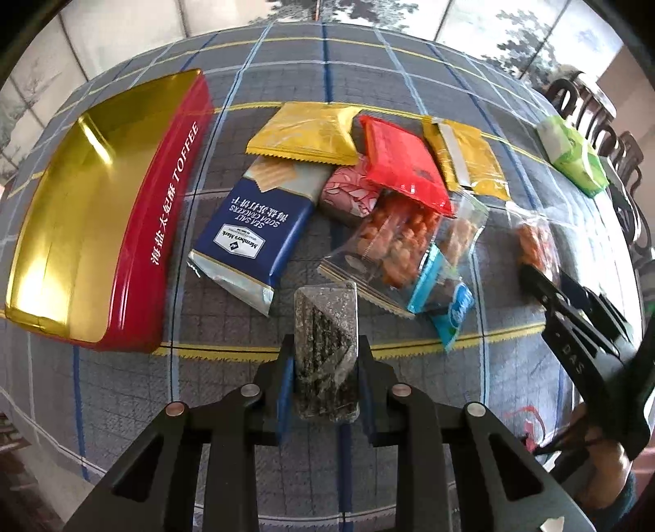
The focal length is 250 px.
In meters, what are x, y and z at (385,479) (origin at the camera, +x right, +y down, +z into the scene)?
(0.036, 0.122, 0.113)

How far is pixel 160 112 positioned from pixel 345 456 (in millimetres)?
341

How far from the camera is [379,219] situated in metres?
0.147

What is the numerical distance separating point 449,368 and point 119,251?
200 mm

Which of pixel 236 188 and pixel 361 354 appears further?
pixel 236 188

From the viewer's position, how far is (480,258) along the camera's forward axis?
0.549 feet

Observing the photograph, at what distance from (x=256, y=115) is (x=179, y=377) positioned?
22.1 centimetres

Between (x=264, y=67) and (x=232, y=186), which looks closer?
(x=232, y=186)

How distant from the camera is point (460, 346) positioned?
0.479 ft

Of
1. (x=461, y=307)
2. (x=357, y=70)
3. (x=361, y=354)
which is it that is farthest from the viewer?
(x=357, y=70)

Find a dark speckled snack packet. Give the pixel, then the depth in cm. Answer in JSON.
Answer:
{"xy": [326, 323], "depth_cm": 10.5}

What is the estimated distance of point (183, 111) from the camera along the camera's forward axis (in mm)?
130

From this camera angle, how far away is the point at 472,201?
0.154 metres

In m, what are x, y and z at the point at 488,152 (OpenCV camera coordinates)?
(0.153, -0.119, 0.180)

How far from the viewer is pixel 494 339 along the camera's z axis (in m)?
0.149

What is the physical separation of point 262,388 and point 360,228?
0.103 meters

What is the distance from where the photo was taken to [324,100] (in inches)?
8.03

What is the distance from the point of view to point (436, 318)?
0.464 ft
